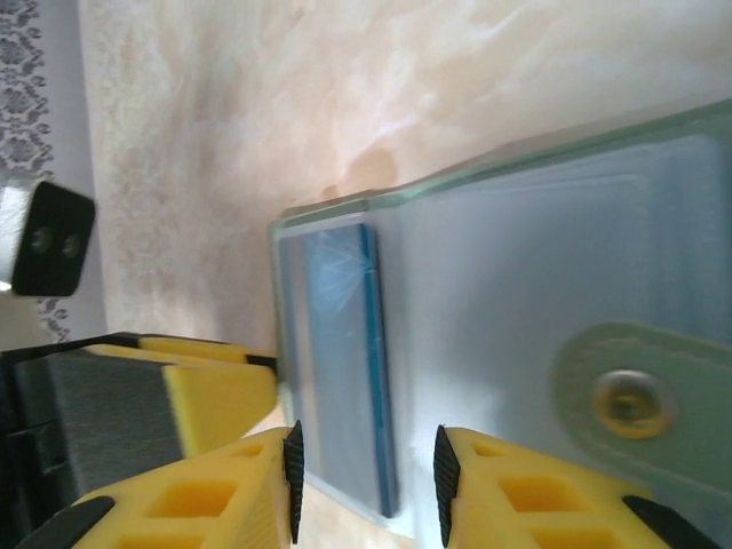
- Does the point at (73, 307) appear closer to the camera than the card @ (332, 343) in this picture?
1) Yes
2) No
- 2)
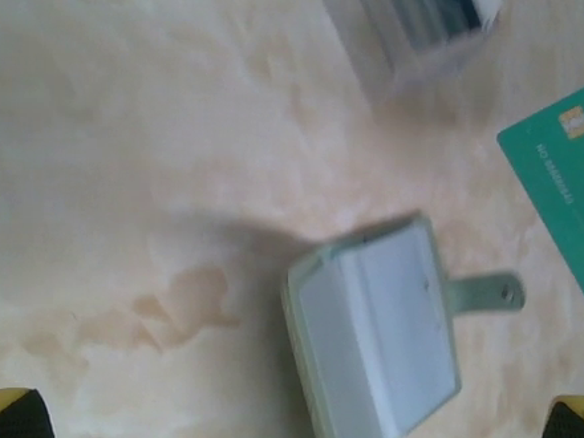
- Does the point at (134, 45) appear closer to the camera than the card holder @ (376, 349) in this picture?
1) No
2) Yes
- 2)
